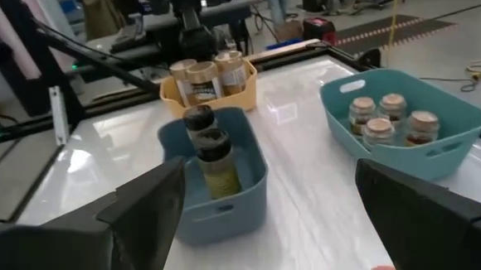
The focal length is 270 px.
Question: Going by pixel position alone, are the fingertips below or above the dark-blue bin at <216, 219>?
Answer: above

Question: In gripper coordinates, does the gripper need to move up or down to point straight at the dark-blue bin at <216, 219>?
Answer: down

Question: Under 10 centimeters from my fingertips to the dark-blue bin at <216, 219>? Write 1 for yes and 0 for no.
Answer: 0

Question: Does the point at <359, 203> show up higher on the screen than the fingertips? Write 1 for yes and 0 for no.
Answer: 0

